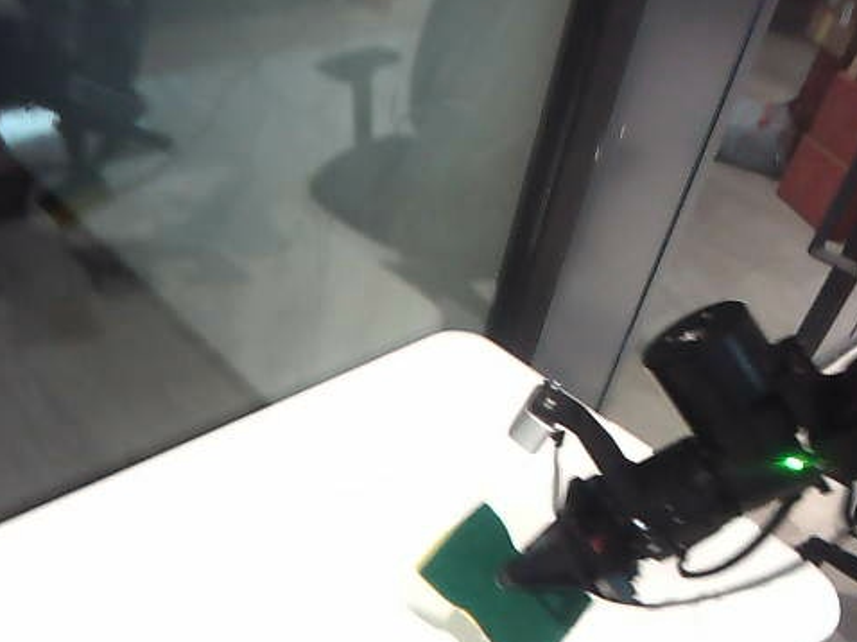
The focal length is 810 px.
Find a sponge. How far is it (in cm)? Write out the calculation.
Location: (524, 624)
Edges: (445, 536), (560, 641)
Apparent size = √((560 − 445)² + (641 − 536)²) = 156 px
Actual size ≈ 10.7 cm
Distance = focal length × actual size ÷ apparent size = 810 × 10.7 ÷ 156 = 55.6 cm
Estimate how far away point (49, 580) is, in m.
0.616
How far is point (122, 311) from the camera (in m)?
0.630
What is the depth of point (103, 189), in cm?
56.3
